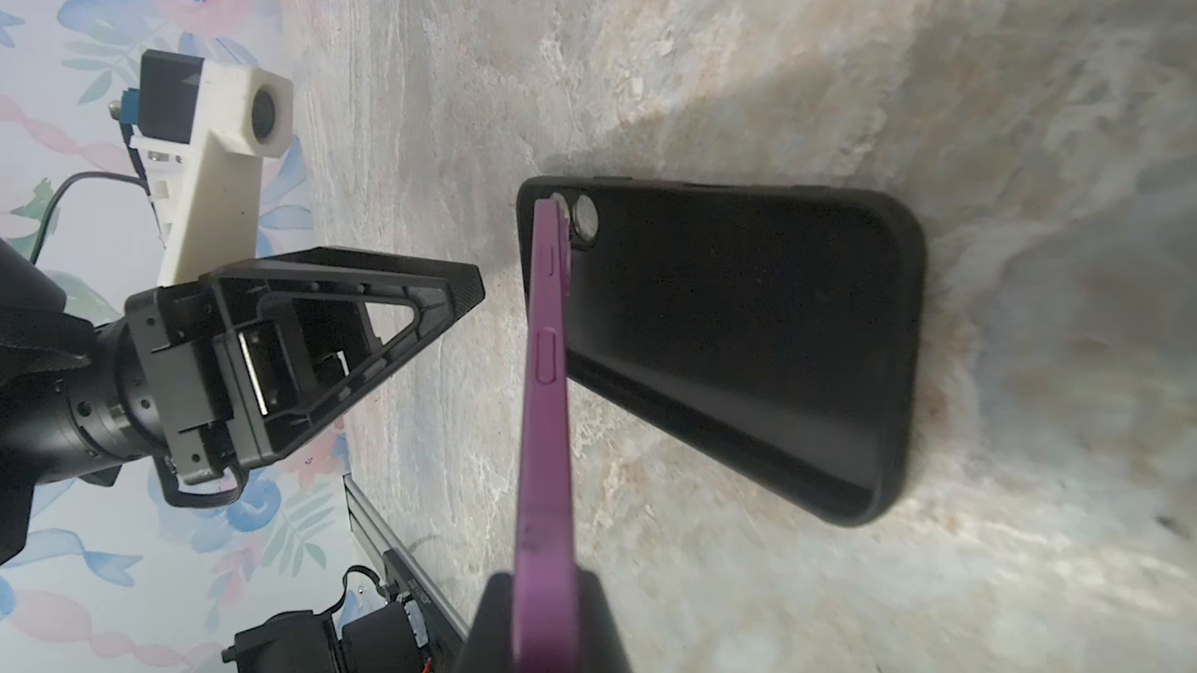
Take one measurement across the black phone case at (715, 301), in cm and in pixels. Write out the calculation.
Real span ≈ 7.2 cm
Edges: (705, 452), (724, 186)
Apparent span = √((724 − 705)² + (452 − 186)²) = 267 px
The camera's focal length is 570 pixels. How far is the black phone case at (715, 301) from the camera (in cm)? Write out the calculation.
Depth = focal length × real span ÷ apparent span = 570 × 7.2 ÷ 267 = 15.4 cm
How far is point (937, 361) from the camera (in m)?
0.119
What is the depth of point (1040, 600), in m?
0.109
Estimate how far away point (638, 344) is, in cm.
18.9
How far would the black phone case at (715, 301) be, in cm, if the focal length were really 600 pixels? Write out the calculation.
Depth = focal length × real span ÷ apparent span = 600 × 7.2 ÷ 267 = 16.2 cm
